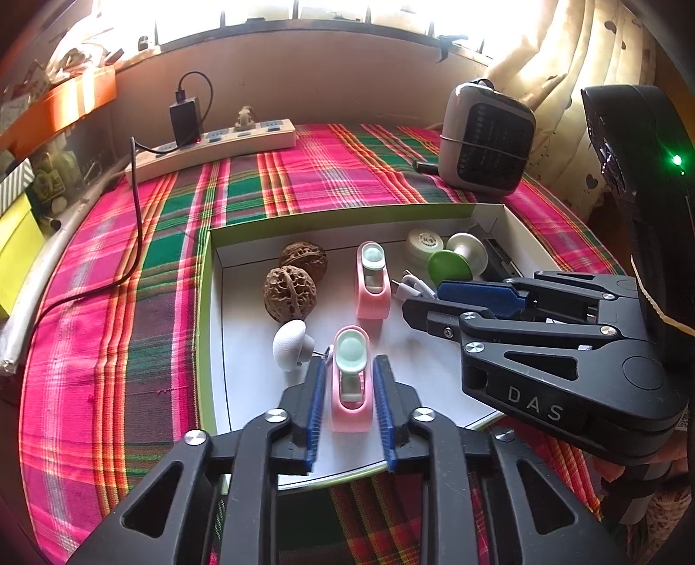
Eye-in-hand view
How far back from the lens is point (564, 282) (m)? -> 0.114 m
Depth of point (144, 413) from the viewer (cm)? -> 10.7 cm
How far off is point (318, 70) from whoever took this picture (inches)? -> 14.6 in
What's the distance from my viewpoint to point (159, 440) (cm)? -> 10.0 cm
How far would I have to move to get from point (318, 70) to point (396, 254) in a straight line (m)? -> 0.439 m
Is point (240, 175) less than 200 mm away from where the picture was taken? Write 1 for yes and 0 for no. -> 0
